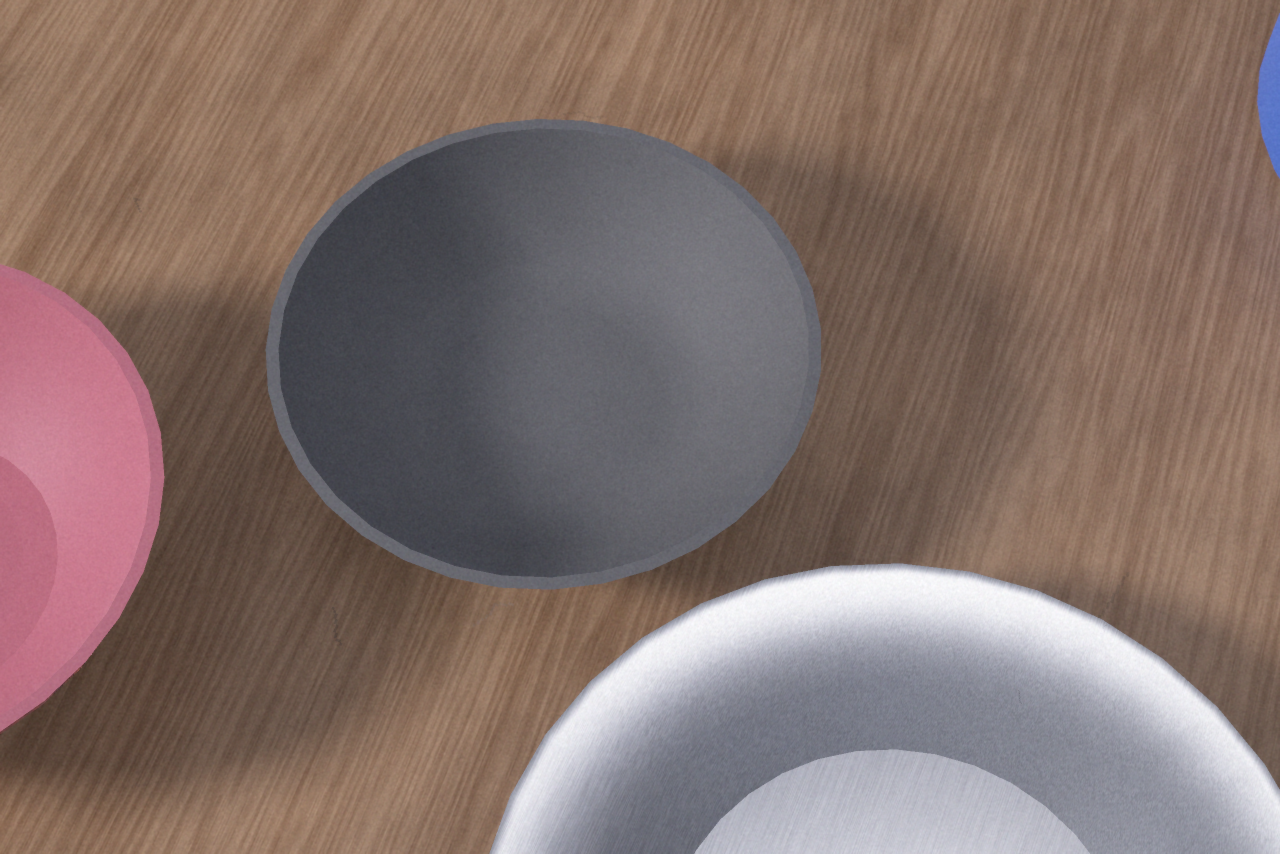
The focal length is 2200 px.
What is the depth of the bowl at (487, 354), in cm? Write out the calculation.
Physical span ≈ 13.0 cm
Edge pixels: (266, 354), (820, 354)
Span in pixels = 820 - 266 = 554 px
Depth = focal length · physical span / span in pixels = 2200 · 13.0 / 554 = 51.6 cm
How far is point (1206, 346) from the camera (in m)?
0.555
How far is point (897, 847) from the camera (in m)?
0.484
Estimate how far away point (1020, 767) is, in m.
0.492
